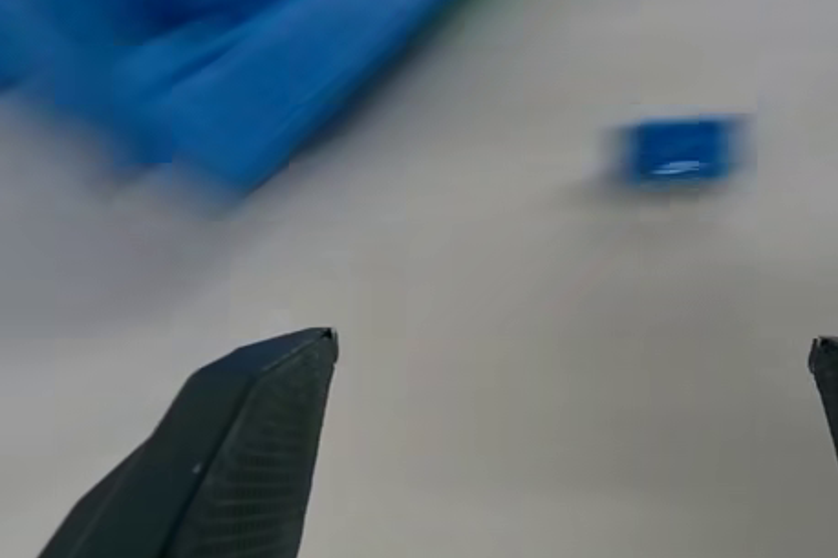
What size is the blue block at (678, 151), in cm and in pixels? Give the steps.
Physical size ≈ 3.1 cm
Endpoints: (626, 154), (739, 149)
Size in the image = √((739 - 626)² + (154 - 149)²) = 113 px
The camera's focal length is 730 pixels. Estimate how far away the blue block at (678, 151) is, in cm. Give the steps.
Depth = focal length × physical size / size in the image = 730 × 3.1 / 113 = 20.0 cm
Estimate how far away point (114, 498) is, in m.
0.061
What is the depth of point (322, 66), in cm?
20.3
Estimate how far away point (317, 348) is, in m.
0.094
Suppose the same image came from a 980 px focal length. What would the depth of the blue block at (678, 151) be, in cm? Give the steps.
Depth = focal length × physical size / size in the image = 980 × 3.1 / 113 = 26.9 cm
